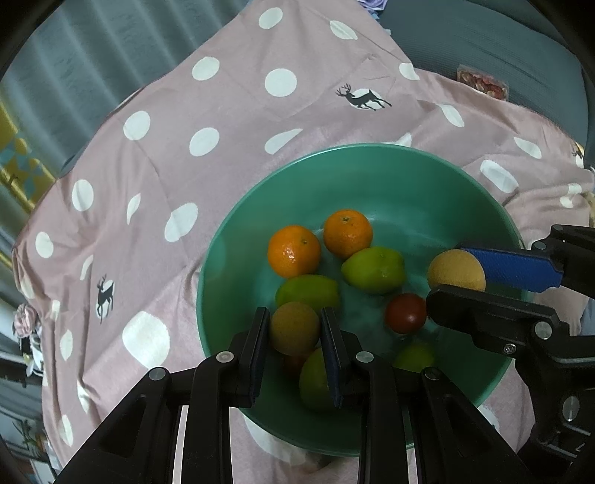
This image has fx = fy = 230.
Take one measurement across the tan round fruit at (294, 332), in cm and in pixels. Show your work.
Actual size ≈ 2.7 cm
Edges: (294, 301), (294, 355)
Size in the image = 355 − 301 = 54 px
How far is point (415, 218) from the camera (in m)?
0.187
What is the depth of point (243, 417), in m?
0.149
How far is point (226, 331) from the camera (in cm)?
14.1
